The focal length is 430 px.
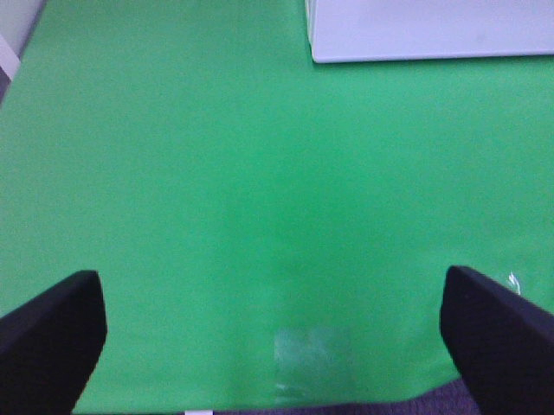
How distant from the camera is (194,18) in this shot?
55.6cm

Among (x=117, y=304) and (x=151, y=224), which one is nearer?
(x=117, y=304)

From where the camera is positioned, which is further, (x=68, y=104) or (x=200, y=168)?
(x=68, y=104)

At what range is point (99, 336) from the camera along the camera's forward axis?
11.7cm

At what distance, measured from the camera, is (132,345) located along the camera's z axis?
34.2 cm

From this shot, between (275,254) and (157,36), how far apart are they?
1.083ft

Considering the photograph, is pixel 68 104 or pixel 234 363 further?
pixel 68 104

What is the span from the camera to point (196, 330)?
34.7 centimetres

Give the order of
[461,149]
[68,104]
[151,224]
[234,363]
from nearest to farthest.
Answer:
[234,363], [151,224], [461,149], [68,104]

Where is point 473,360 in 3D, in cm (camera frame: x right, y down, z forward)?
(4.9, 4.3, 10.7)

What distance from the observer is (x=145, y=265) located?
37.7 cm

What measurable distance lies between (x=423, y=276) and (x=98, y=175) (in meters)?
0.322

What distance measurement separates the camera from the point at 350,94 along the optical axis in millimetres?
478

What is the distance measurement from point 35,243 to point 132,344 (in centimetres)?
13.6

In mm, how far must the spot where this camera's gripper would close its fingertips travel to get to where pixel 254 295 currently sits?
248

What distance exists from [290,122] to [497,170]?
21.1 cm

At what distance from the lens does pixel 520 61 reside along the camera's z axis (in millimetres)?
495

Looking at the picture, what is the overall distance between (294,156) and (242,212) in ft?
0.270

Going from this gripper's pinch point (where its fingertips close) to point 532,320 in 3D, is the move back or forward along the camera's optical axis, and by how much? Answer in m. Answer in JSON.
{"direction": "back", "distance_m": 0.032}

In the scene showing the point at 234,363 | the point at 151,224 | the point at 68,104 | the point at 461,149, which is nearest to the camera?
the point at 234,363

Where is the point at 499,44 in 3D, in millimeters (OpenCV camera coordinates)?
(247, -159, 474)

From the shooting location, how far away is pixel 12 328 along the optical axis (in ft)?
0.281

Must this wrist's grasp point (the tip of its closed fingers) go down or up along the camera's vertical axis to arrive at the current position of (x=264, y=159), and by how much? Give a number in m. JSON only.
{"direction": "up", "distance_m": 0.062}

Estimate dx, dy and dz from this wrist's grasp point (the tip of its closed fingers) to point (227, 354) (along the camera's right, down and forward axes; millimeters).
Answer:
(-38, 99, 216)

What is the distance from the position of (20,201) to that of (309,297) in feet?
0.954

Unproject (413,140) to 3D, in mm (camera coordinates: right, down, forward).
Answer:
(142, -50, 442)

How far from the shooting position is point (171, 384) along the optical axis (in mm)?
328
